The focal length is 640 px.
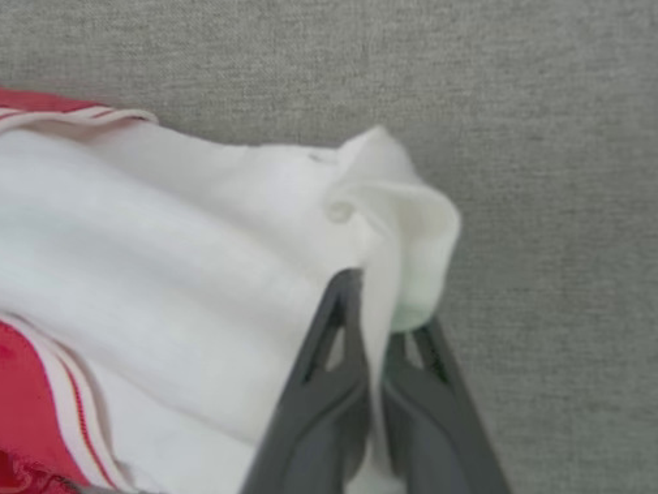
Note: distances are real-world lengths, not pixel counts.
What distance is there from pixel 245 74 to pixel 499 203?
81mm

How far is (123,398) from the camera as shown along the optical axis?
0.473 ft

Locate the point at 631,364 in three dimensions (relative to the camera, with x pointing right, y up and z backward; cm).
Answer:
(7.7, -3.0, -15.6)

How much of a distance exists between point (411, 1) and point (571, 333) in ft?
0.327

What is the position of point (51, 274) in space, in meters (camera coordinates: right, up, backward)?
(-0.054, -0.005, -0.127)

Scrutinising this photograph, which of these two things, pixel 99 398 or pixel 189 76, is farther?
pixel 189 76

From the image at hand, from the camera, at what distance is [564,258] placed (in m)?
0.161

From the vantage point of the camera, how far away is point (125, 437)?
149 mm

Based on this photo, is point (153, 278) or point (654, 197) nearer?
point (153, 278)

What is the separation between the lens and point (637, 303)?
0.157 metres

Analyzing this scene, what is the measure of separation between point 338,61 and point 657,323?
11.0 centimetres

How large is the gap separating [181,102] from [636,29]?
0.417ft

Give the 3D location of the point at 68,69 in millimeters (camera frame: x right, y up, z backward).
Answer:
(-80, 55, -199)

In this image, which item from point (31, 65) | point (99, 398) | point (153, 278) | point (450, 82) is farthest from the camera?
point (31, 65)

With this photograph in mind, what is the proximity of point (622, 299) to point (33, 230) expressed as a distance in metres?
0.138

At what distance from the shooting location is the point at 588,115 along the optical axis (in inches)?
6.39

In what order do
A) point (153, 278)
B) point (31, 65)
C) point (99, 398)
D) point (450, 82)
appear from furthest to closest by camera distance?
1. point (31, 65)
2. point (450, 82)
3. point (99, 398)
4. point (153, 278)

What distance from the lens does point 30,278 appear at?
0.128m

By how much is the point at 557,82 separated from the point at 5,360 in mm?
156

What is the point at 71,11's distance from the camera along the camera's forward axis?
0.662 feet

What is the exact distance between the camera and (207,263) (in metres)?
0.124

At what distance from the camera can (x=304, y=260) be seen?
4.81 inches
